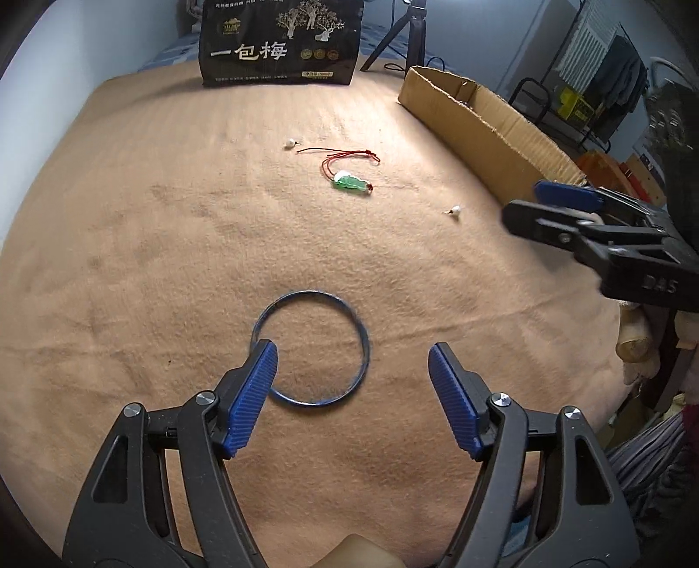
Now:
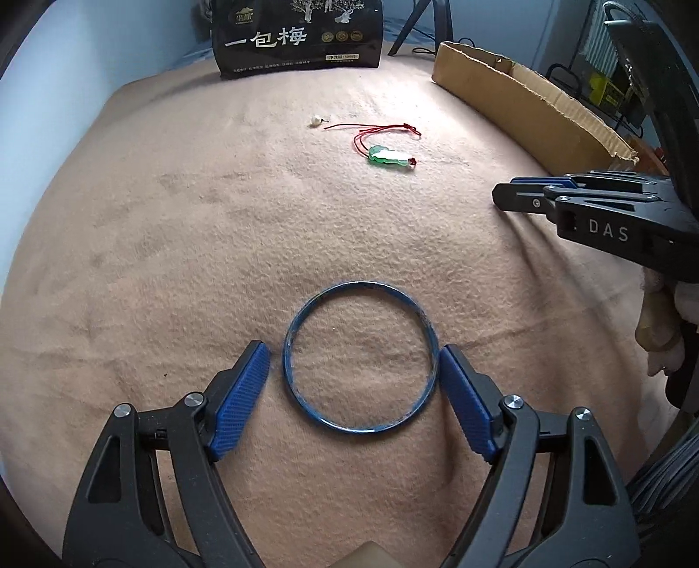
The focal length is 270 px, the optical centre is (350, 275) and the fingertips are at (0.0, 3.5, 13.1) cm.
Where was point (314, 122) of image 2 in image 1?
[288, 145]
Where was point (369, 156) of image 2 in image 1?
[334, 180]
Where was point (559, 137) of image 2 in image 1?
[507, 163]
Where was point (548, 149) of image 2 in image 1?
[495, 173]
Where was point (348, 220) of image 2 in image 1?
[315, 237]
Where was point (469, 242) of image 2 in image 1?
[411, 257]
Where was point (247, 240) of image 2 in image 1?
[234, 252]
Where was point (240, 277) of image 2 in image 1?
[230, 281]
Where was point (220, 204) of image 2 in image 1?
[210, 219]
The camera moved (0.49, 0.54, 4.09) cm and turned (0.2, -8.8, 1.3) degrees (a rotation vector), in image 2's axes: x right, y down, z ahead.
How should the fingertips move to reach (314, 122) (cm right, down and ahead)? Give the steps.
Match in image 1: (288, 145)
Lens distortion: too large to triangulate
Depth by eye: about 19.8 cm
Right of the camera: about -3.0 cm
Down from the camera: about -12.8 cm
Offset = (right, down, depth) - fingertips = (-3.0, -12.8, 19.8) - (0.0, 3.5, 13.1) = (-3.0, -16.3, 6.7) cm
Would closing now pinch that exact spot? no
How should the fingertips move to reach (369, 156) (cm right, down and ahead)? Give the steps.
Match in image 1: (334, 180)
Lens distortion: too large to triangulate
Depth by eye: about 17.7 cm
Right of the camera: about 1.4 cm
Down from the camera: about -8.5 cm
Offset = (right, down, depth) - fingertips = (1.4, -8.5, 17.7) - (0.0, 3.5, 13.1) = (1.4, -12.0, 4.6) cm
Would closing now pinch that exact spot? no
